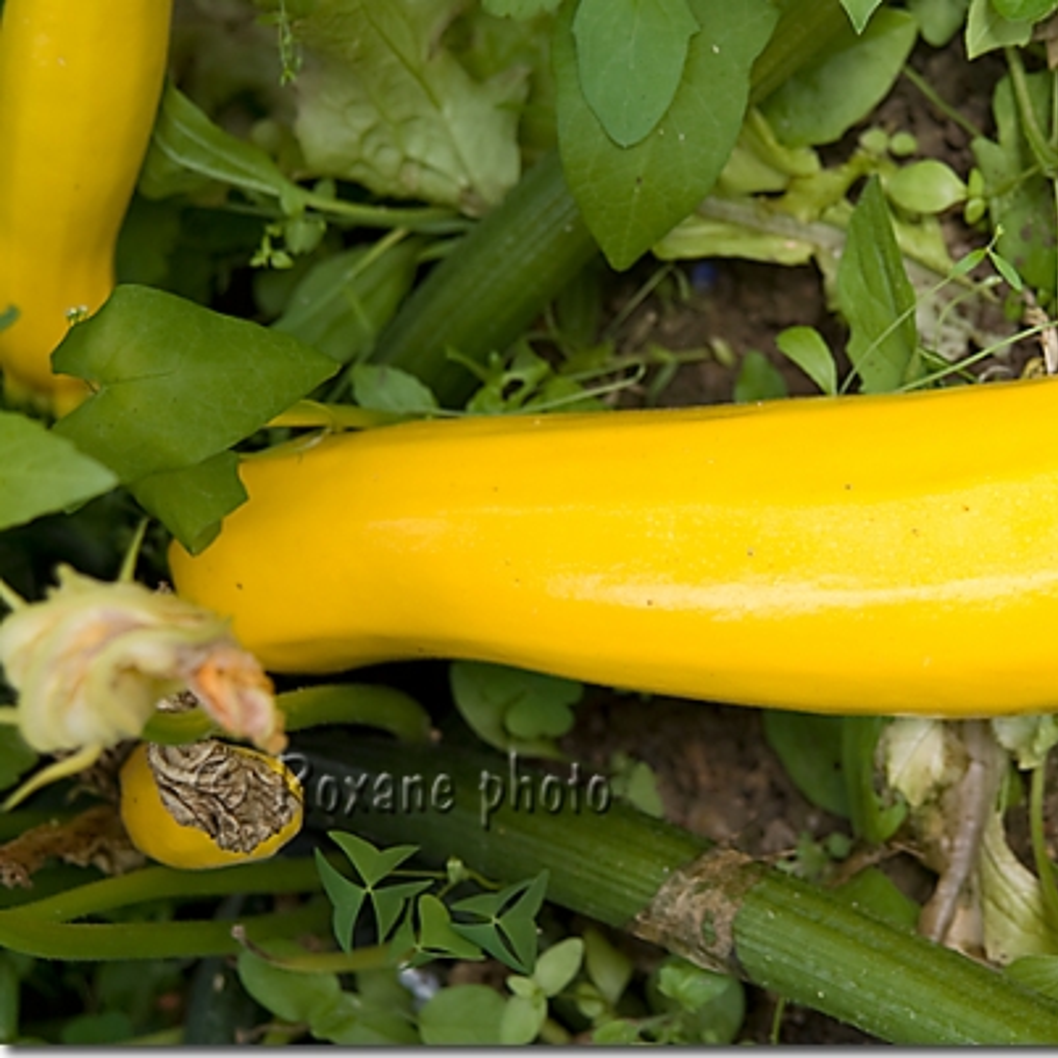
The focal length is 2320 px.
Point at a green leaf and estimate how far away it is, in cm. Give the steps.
Location: (177, 382)
Edges: (56, 369), (332, 367)
Span in the image = √((332 - 56)² + (369 - 367)²) = 276 px
Physical span ≈ 4.2 cm
Depth = focal length × physical span / span in the image = 2320 × 4.2 / 276 = 35.3 cm
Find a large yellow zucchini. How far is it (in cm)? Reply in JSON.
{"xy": [909, 538], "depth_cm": 36.2}
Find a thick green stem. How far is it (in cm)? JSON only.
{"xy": [693, 896], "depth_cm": 41.2}
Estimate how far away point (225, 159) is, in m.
0.424
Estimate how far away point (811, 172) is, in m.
0.438
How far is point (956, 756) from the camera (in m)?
0.433
